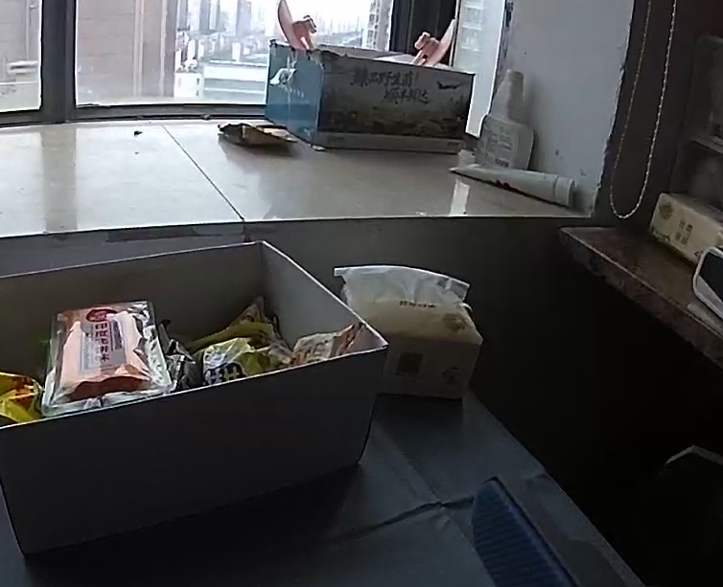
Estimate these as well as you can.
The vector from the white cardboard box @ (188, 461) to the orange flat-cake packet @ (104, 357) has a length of 94 mm.
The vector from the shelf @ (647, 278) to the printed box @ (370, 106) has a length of 515 mm.
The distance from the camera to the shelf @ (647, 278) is 716 mm.
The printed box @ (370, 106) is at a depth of 949 mm.
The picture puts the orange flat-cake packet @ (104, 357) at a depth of 379 mm.
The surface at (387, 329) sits 560 mm from the camera.
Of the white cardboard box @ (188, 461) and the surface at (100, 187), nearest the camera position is the white cardboard box @ (188, 461).
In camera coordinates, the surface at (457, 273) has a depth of 772 mm.
